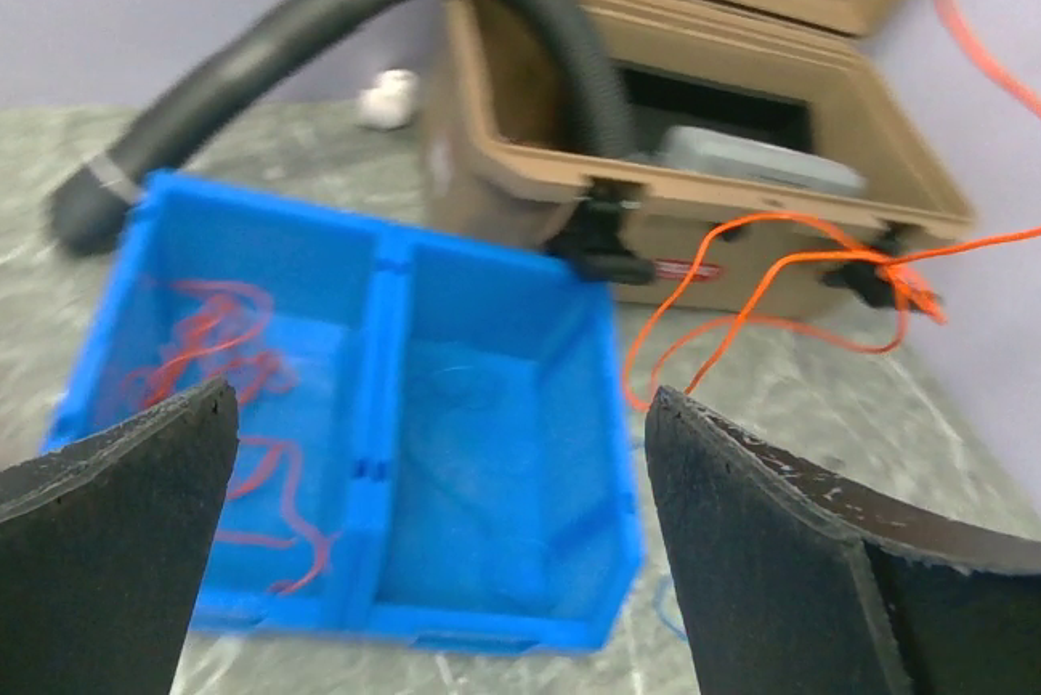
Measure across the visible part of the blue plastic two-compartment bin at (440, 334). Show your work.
Real size ≈ 24.3 cm
Edge pixels: (314, 631), (405, 227)
Apparent size = √((405 − 314)² + (631 − 227)²) = 414 px
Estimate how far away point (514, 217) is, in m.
0.48
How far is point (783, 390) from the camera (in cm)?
63.9
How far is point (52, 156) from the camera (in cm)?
53.5
